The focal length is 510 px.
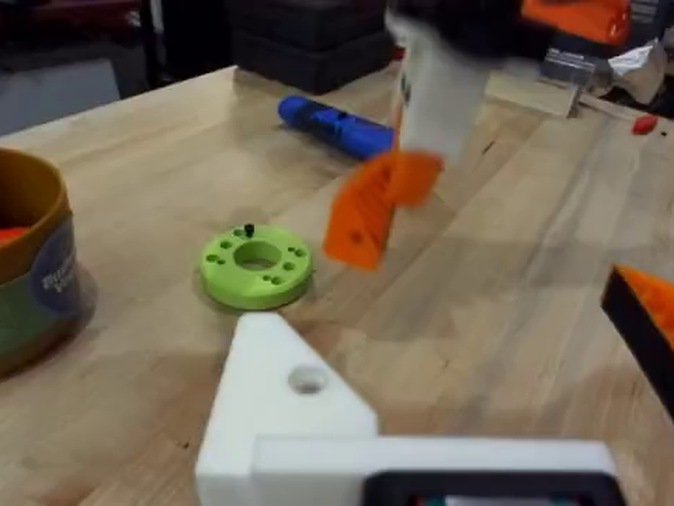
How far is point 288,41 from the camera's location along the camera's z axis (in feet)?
2.392

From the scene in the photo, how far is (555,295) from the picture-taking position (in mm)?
439

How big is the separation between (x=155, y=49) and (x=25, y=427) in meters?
2.643

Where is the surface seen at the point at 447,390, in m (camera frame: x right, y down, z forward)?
(0.077, 0.095, 0.350)

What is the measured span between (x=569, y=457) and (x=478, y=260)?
1.314 feet

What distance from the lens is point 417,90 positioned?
0.751 feet

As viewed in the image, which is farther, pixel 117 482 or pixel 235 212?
pixel 235 212

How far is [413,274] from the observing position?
446mm

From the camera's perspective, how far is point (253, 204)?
1.688 feet

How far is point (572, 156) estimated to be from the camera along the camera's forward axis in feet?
2.193

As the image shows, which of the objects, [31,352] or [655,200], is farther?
[655,200]

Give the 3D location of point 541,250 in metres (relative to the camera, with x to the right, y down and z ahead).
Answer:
(0.202, -0.002, 0.491)

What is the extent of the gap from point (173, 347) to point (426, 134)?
23.3 cm

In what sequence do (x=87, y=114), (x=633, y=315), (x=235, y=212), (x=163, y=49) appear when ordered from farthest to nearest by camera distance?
(x=163, y=49), (x=87, y=114), (x=235, y=212), (x=633, y=315)

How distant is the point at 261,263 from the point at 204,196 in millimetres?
125

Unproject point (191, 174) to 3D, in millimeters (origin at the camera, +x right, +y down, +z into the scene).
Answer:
(-151, -81, 549)

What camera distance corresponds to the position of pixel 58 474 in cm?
28.7

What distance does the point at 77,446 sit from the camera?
0.301 m

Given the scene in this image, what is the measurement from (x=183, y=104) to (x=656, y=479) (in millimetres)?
645

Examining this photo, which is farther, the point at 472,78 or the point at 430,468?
the point at 472,78

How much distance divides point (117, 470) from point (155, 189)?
299 millimetres

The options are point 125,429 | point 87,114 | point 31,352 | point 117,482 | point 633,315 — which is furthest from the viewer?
point 87,114

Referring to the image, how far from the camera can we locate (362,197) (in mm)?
244
